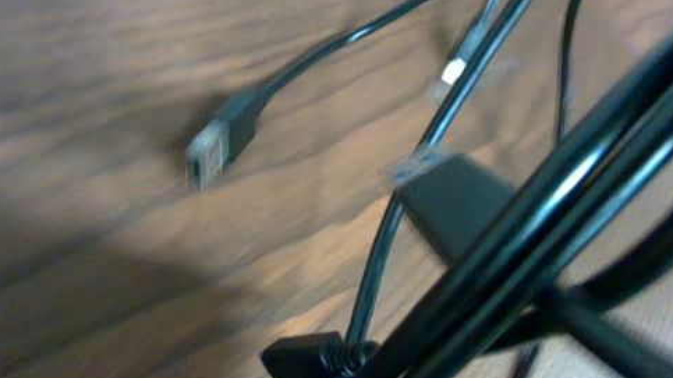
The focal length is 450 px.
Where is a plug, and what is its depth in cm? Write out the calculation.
Location: (216, 145)
Edge pixels: (210, 120), (242, 150)
Apparent size = √((242 - 210)² + (150 - 120)²) = 44 px
Real size ≈ 1.3 cm
Distance from the camera = focal length × real size / apparent size = 450 × 1.3 / 44 = 13.3 cm
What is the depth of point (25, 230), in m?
0.106
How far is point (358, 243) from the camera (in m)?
0.159
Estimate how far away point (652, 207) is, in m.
0.299
